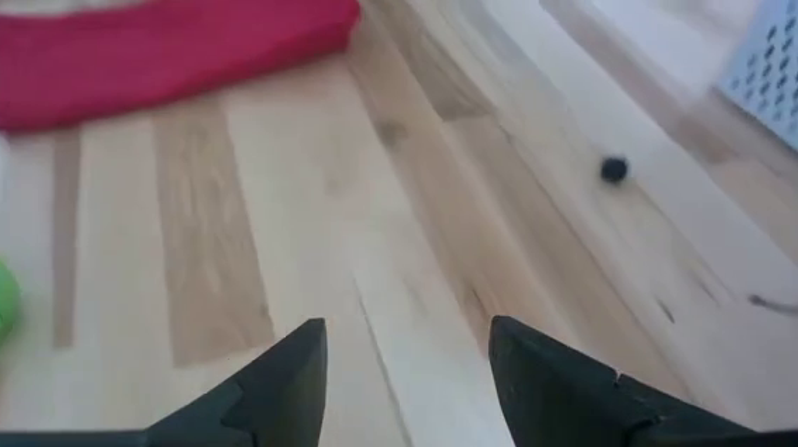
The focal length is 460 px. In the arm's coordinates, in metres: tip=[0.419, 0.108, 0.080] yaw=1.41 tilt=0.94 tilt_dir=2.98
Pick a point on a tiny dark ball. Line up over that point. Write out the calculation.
Tiny dark ball: pixel (612, 173)
Going straight down, the gripper lands at: (392, 427)
Gap right in the image ≈ 0.130 m
Gap up in the image ≈ 0.138 m
Image right, in the arm's axes = (cos(yaw), sin(yaw)) = (cos(1.41), sin(1.41)) = (0.160, 0.987)
Image up, in the arm's axes = (-sin(yaw), cos(yaw)) = (-0.987, 0.160)
Move = gap right · image right + gap up · image up = 0.130 · (0.160, 0.987) + 0.138 · (-0.987, 0.160) = (-0.115, 0.150) m
Goal = tip + move = (0.419, 0.108) + (-0.115, 0.150) = (0.304, 0.258) m
Length of the move = √((-0.115)² + 0.150²) = 0.189 m
Lined up before moving (within 0.02 m)? 0.189 ≥ 0.02, so no
